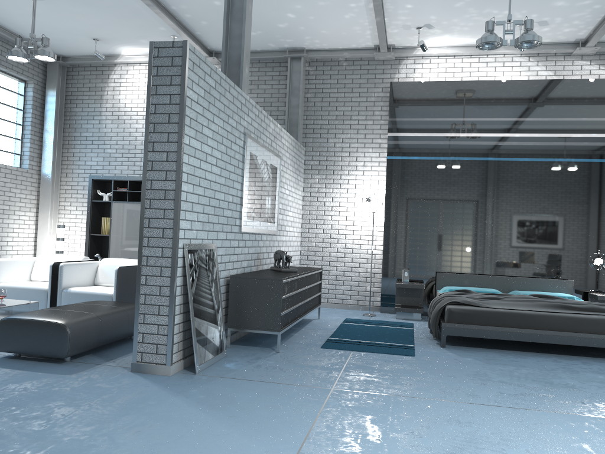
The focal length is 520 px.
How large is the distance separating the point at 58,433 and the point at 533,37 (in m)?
5.25

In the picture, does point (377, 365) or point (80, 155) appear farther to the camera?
point (80, 155)

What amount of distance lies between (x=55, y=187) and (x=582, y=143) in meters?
8.42

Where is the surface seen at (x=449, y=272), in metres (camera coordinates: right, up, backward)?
(2.15, -0.66, -7.68)

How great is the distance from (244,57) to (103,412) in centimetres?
366

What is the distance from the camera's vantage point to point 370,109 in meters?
8.15

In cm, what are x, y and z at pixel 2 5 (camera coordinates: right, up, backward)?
(-404, 297, -704)

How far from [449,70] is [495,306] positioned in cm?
398

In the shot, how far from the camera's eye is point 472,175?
7.66 metres

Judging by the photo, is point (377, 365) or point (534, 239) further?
point (534, 239)

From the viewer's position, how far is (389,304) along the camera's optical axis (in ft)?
25.7

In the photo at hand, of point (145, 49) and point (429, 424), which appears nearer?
point (429, 424)

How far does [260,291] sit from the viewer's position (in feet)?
15.9

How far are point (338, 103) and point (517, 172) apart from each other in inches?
113

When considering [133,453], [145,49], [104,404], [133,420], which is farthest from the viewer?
[145,49]

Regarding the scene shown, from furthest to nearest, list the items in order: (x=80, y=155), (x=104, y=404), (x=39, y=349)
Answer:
(x=80, y=155)
(x=39, y=349)
(x=104, y=404)

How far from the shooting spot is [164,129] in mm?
3941

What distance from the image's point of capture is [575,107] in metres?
7.41

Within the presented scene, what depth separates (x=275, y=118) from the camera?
8451mm

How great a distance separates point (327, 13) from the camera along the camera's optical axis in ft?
22.4

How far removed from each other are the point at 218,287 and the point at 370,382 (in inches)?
61.0

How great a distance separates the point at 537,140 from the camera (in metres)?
7.50

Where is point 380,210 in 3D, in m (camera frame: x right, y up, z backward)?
(1.12, 0.24, -7.55)
